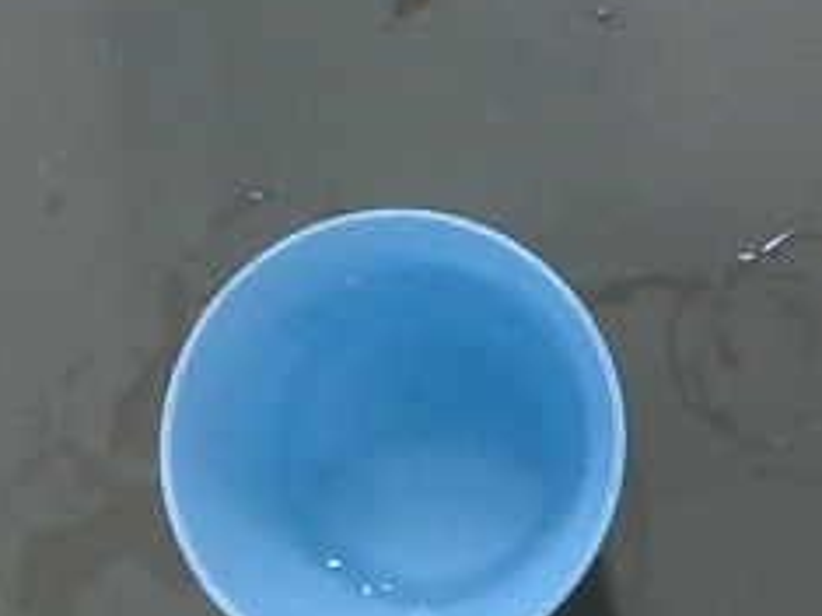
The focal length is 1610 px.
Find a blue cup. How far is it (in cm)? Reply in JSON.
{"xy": [393, 400], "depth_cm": 34.3}
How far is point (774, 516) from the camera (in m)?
0.35
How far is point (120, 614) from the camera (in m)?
0.34
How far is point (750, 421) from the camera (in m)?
0.35
